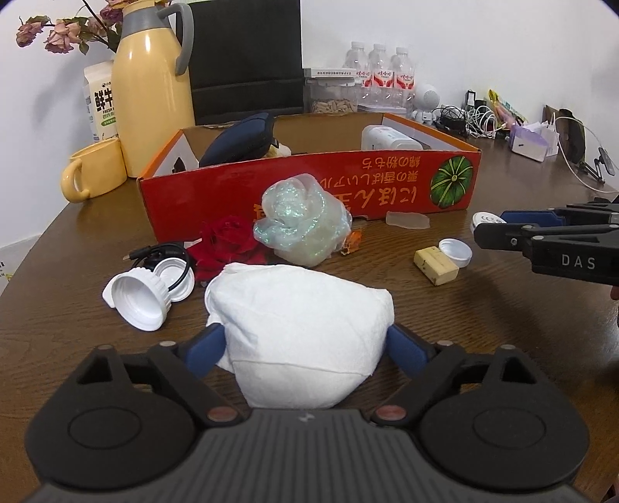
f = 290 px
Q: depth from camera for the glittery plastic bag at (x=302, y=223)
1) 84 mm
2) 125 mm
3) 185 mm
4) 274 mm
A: 3
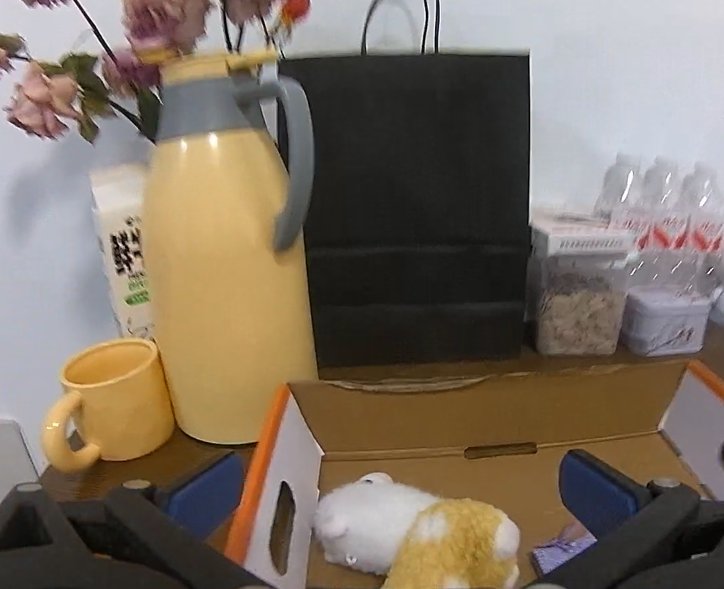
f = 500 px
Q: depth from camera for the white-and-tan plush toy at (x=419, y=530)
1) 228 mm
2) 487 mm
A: 1
